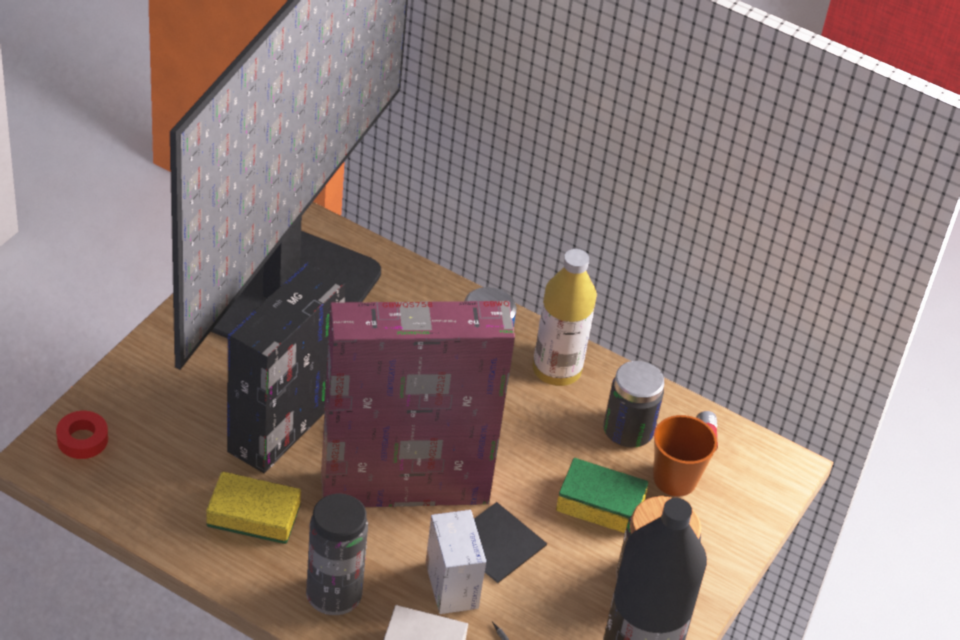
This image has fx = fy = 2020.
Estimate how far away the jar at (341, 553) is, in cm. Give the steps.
True span: about 6.3 cm
Edge pixels: (308, 552), (365, 555)
Apparent span = sqrt((365 - 308)^2 + (555 - 552)^2) = 57 px
Depth = focal length * true span / apparent span = 2020 * 6.3 / 57 = 223.3 cm
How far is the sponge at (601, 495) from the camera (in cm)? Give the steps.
True span: about 9.1 cm
Edge pixels: (563, 483), (635, 506)
Apparent span = sqrt((635 - 563)^2 + (506 - 483)^2) = 76 px
Depth = focal length * true span / apparent span = 2020 * 9.1 / 76 = 241.9 cm
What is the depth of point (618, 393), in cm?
248.3
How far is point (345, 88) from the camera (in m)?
2.543
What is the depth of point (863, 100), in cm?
240.2
